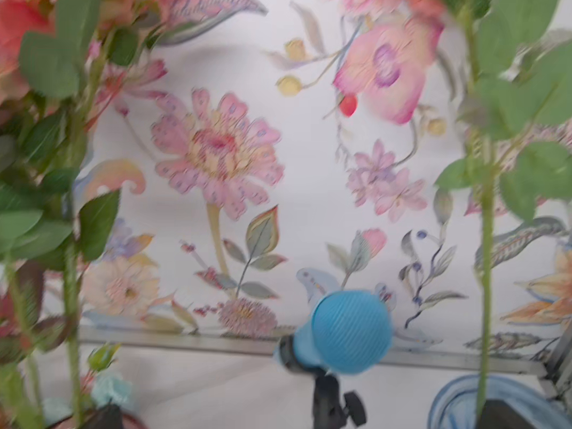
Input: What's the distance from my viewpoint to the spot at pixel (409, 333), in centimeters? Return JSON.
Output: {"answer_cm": 51.6}
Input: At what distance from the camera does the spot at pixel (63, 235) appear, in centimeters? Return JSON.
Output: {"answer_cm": 20.8}
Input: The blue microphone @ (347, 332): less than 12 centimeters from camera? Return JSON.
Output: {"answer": false}
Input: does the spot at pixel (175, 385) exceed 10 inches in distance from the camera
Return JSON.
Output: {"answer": true}
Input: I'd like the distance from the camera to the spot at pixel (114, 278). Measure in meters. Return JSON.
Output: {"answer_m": 0.522}
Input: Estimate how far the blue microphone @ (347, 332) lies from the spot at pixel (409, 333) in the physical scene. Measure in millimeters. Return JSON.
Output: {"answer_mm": 363}
